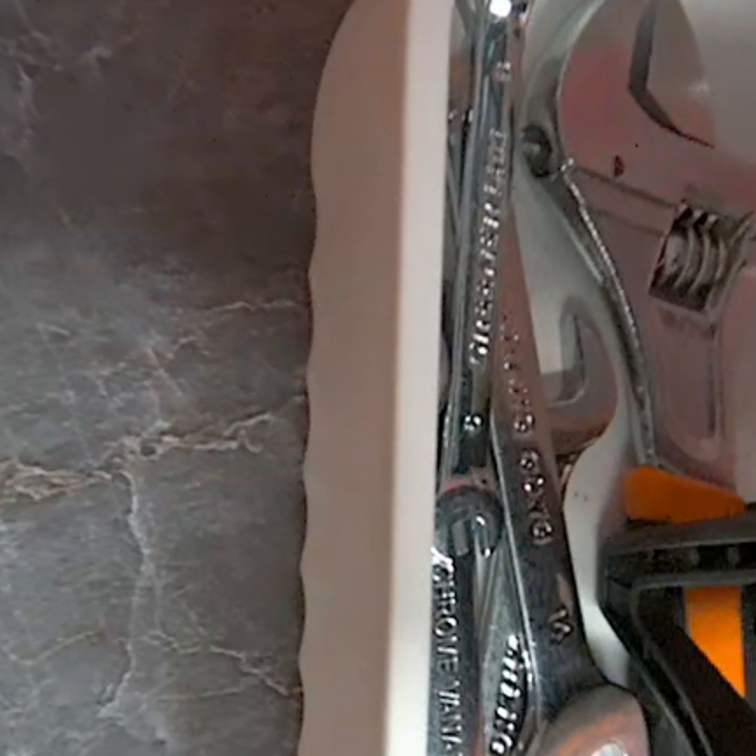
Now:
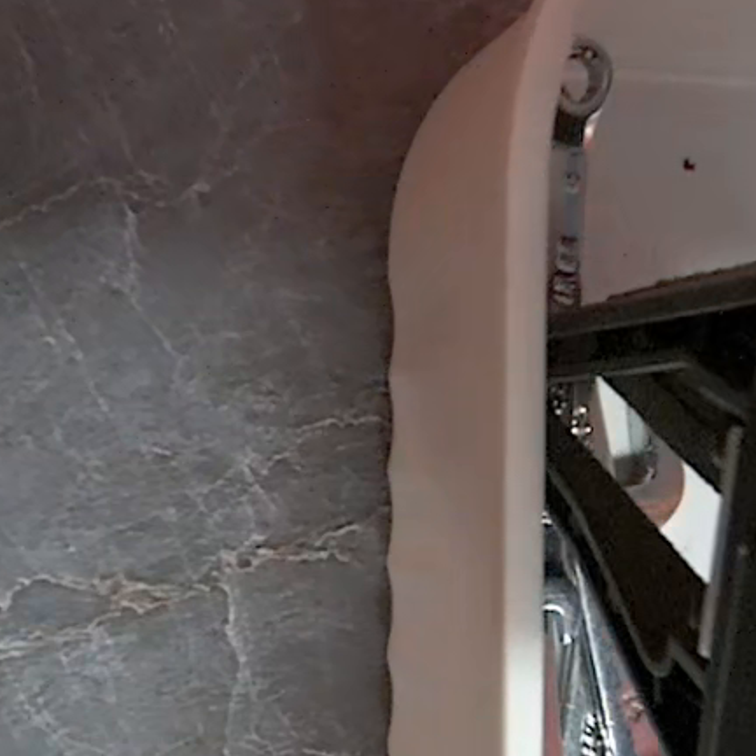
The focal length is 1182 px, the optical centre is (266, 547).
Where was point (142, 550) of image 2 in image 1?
[38, 433]
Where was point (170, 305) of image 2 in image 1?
[68, 175]
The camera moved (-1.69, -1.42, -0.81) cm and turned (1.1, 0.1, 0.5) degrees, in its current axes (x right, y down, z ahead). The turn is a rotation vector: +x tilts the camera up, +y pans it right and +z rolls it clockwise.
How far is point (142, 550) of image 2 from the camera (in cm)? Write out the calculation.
Same point in image 1: (38, 433)
Lens distortion: small
With the camera's turn undone = (38, 433) rotated by (-1.1, -0.1, -0.5) degrees = (35, 458)
Disparity in x = 35 - 142 = -107 px
Pixels from centre = 35 - 266 = -231 px
Depth = (focal length * move right - pixels from centre * move ahead) / disparity = (1182 * (-1.69) - (-231) * (-0.81)) / (-107) = (-1997.58 - 187.11) / (-107) = -2184.69 / (-107) = 20.4 cm
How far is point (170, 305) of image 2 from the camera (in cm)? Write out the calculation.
Same point in image 1: (68, 175)
Lens distortion: small, but non-square pixels can throw off triangulation
Estimated depth ≈ 20.3 cm
